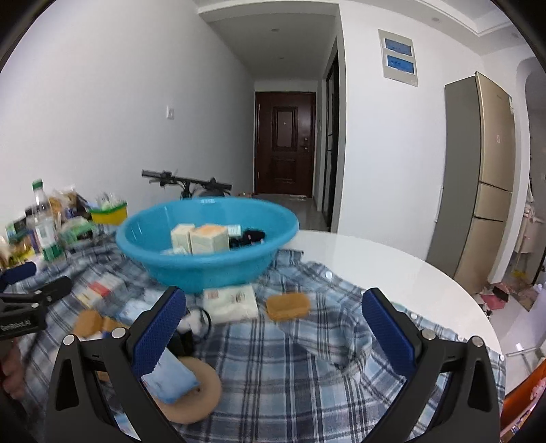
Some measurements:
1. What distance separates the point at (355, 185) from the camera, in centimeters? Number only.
149
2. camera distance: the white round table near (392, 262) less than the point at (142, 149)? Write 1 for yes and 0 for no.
1
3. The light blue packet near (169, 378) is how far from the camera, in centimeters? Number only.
13
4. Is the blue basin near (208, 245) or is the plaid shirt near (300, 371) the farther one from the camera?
blue basin
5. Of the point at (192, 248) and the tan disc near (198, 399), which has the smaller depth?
tan disc near (198, 399)
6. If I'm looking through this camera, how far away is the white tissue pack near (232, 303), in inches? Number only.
10
